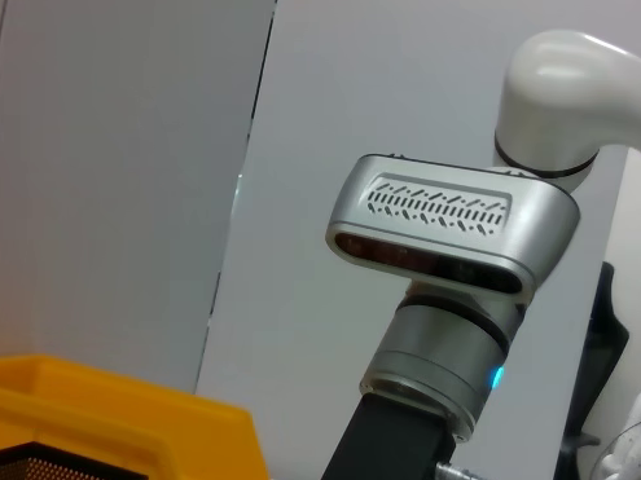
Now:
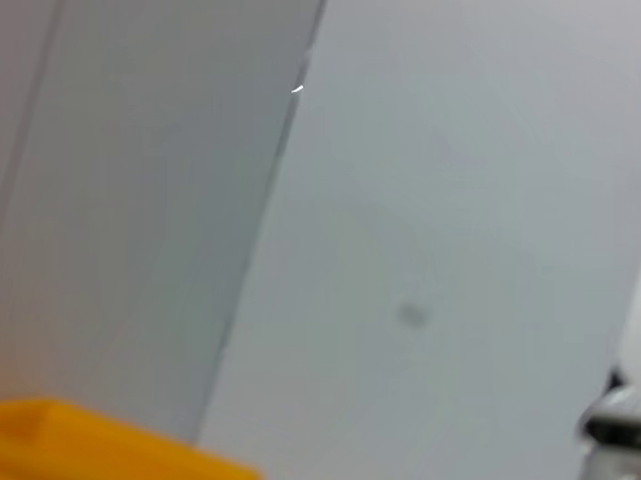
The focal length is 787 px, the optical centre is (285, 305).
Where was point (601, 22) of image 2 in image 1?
out of view
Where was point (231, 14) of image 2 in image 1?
out of view
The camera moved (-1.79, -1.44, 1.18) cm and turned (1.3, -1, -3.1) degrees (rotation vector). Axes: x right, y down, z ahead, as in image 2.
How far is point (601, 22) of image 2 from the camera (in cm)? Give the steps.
Match in image 1: out of view, so can't triangulate
Estimated depth ≈ 87.1 cm
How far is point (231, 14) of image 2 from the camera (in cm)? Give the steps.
Match in image 1: out of view, so can't triangulate
Estimated depth ≈ 79.7 cm
